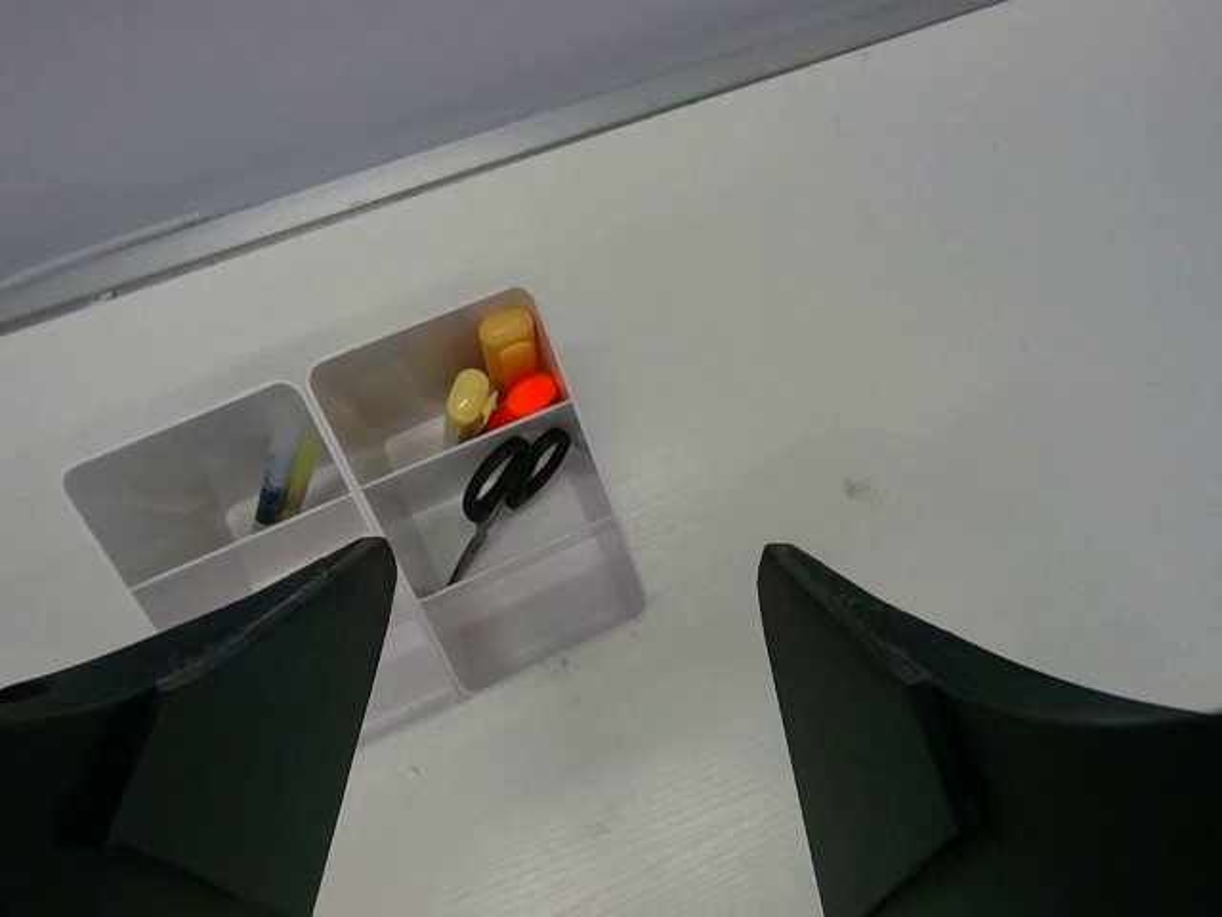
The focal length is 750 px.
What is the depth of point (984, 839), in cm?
6.4
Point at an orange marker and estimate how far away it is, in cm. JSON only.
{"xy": [537, 392], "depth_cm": 31.6}
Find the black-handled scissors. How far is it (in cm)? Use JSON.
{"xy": [510, 476], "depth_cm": 34.1}
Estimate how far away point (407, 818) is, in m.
0.388
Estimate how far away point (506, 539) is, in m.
0.411
